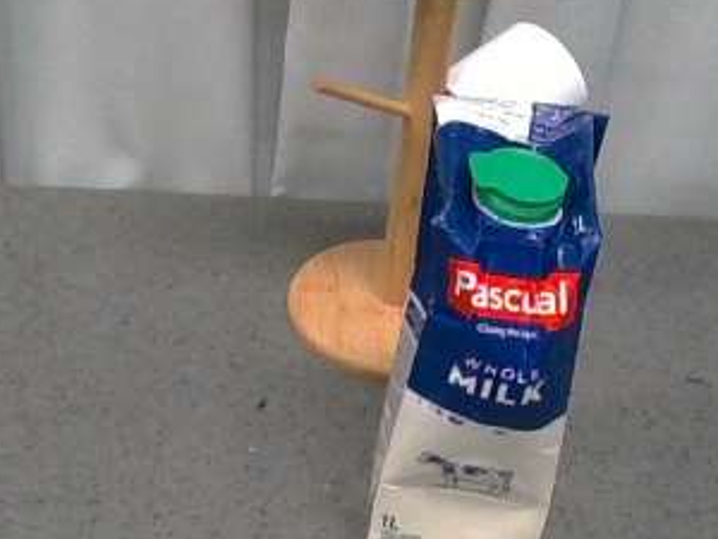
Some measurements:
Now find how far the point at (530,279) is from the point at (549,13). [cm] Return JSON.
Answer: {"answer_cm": 34.3}
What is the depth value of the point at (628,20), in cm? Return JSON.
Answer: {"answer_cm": 65.1}
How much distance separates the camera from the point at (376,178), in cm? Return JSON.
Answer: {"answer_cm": 69.6}
